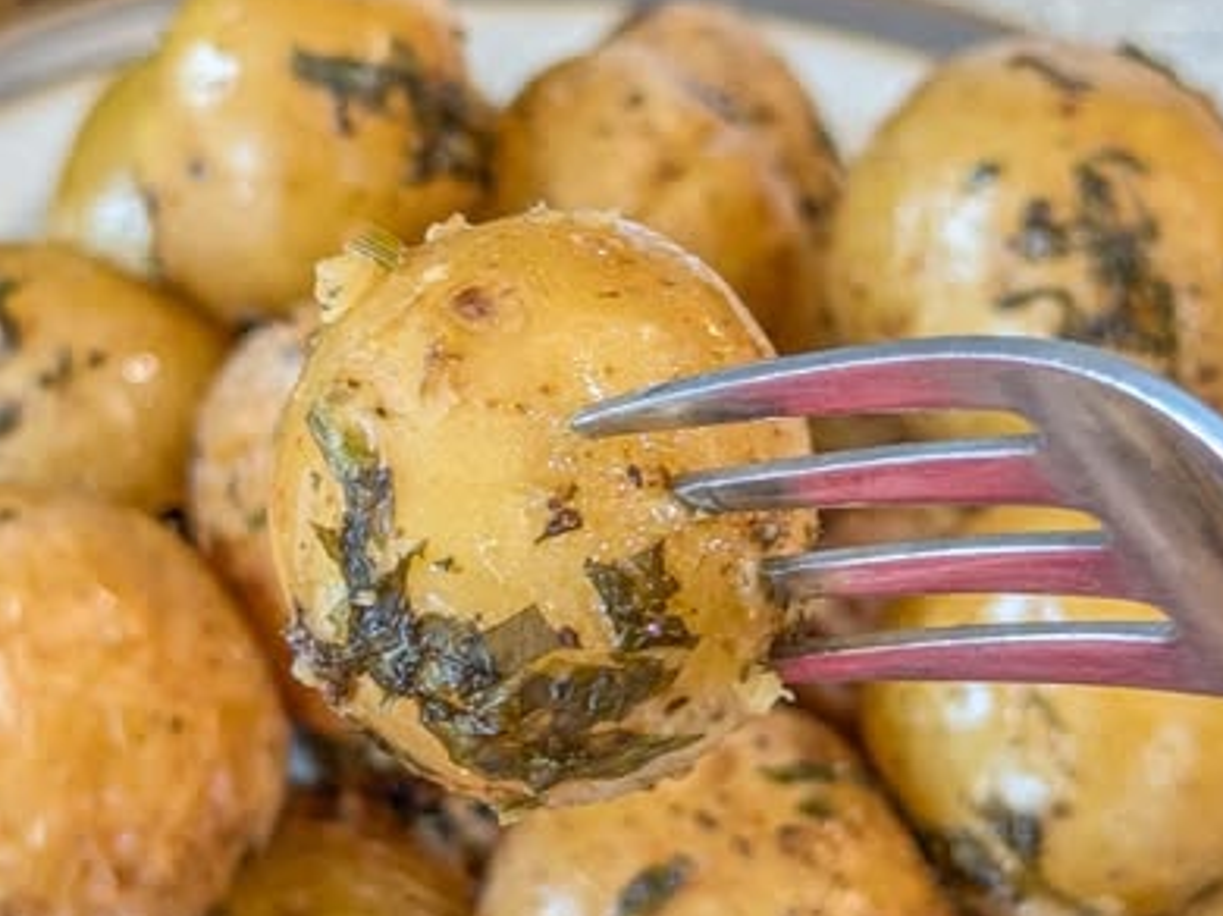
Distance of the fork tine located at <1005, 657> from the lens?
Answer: 0.229 metres
